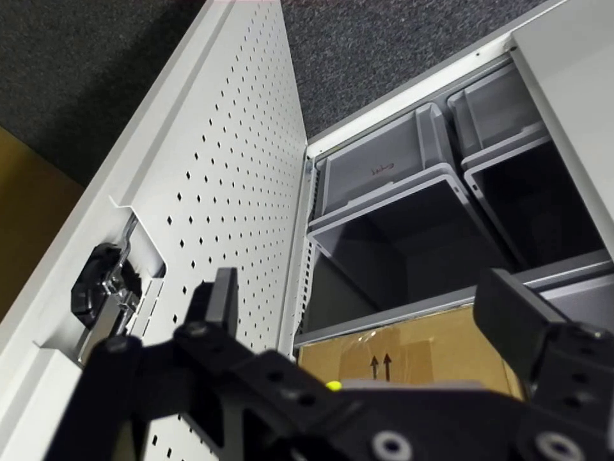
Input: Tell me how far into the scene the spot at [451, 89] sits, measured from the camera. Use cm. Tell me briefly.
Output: Looks like 120 cm.
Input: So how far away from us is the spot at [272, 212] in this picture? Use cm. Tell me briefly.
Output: The spot at [272, 212] sits about 93 cm away.
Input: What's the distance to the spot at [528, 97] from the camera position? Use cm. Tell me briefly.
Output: Estimated at 101 cm.
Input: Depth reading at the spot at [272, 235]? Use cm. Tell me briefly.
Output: 92 cm.
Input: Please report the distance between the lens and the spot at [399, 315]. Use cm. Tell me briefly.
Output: The camera is 85 cm from the spot at [399, 315].
